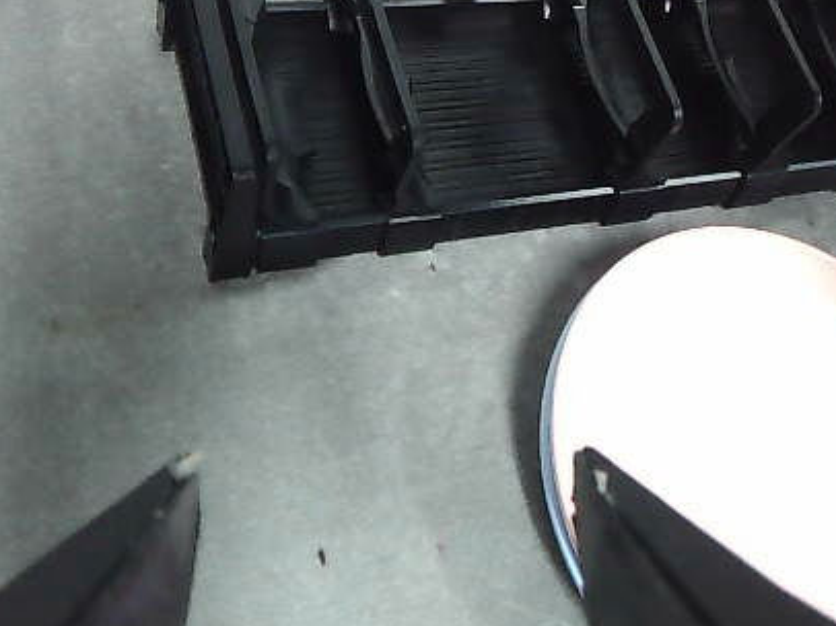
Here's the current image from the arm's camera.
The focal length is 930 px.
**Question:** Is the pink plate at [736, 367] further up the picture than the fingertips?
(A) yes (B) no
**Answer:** A

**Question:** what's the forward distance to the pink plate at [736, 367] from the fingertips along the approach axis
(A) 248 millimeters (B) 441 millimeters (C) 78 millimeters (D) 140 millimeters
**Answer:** A

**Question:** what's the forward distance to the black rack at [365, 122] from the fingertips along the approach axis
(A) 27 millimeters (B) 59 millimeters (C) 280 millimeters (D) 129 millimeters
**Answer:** C

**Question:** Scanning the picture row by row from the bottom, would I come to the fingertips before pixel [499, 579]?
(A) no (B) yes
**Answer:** A

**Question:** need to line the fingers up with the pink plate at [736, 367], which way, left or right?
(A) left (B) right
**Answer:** B

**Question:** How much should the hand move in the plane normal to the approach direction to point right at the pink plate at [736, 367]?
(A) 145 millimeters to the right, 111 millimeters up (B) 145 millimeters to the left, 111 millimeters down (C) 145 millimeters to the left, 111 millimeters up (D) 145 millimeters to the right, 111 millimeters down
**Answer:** D

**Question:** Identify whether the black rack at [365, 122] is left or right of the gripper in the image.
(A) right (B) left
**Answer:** B

